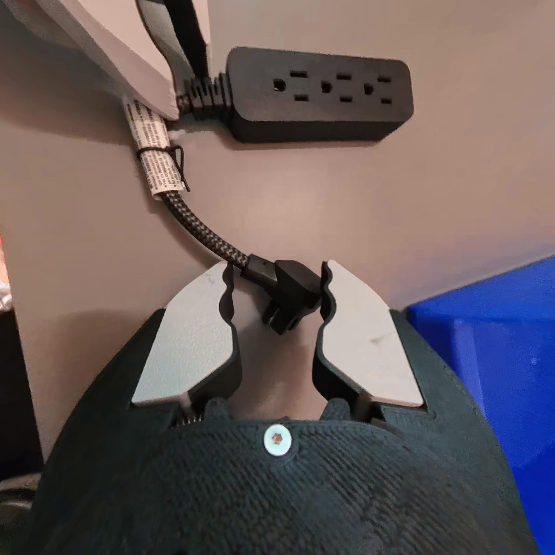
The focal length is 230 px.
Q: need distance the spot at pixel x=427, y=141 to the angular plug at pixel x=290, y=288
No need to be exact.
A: 0.17 m
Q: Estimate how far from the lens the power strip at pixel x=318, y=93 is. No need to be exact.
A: 0.13 m
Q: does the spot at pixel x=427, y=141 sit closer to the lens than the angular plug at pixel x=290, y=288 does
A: No
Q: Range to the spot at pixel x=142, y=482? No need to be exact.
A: 0.04 m
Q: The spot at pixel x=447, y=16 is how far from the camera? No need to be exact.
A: 0.19 m
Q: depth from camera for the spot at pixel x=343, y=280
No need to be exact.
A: 0.11 m
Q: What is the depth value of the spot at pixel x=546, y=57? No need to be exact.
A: 0.22 m
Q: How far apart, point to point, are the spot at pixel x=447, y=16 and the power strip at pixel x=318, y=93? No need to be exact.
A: 0.16 m
